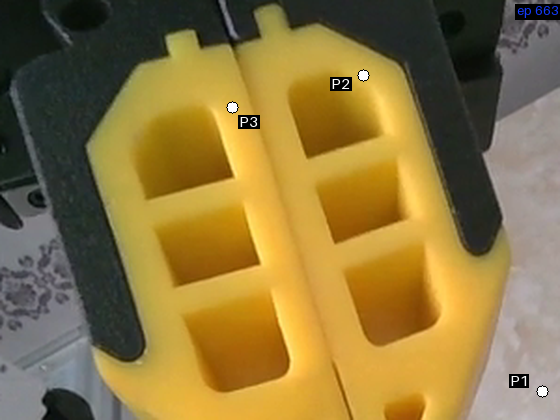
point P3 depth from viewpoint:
9.1 cm.
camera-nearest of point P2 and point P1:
Point P2.
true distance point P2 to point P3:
1.6 cm.
